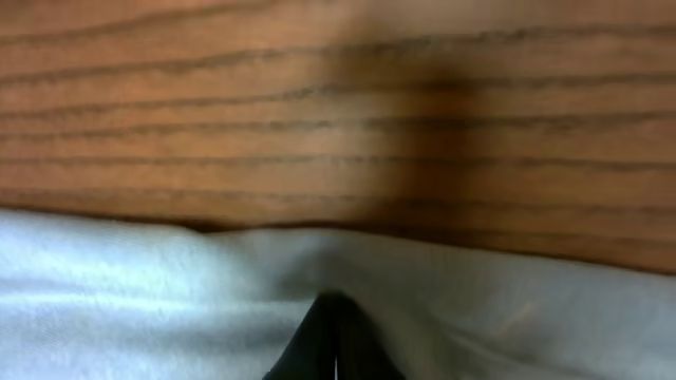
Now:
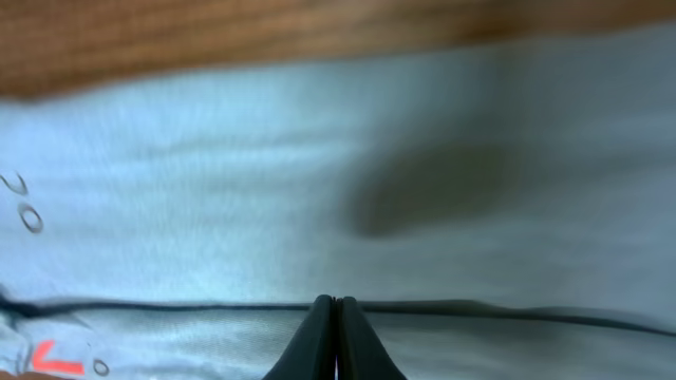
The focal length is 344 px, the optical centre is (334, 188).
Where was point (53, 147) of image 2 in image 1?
out of view
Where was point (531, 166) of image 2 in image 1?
[450, 190]
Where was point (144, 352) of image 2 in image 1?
out of view
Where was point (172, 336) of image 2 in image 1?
out of view
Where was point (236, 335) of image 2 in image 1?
out of view
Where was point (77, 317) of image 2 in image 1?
out of view
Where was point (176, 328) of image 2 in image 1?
out of view
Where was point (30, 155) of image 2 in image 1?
out of view
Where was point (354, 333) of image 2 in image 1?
on the gripper
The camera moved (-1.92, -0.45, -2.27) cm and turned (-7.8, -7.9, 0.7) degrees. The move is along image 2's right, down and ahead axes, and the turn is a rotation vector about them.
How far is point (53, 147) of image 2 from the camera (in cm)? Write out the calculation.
Same point in image 1: out of view, so can't triangulate
Estimated depth ≈ 14.9 cm
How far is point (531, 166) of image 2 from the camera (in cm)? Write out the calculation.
Same point in image 1: (450, 190)
Lens distortion: small
Corrected for the turn = (450, 190) rotated by (7.8, 7.9, -0.7) degrees = (507, 140)
Shift in y = 140 − 166 = -26 px
Pixels from centre = 140 − 188 = -48 px
Depth = (focal length × move down − pixels from centre × move ahead) / shift = (344 × (-0.45) − (-48) × (-2.27)) / (-26) = (-154.8 − 108.96) / (-26) = -263.76 / (-26) = 10.1 cm
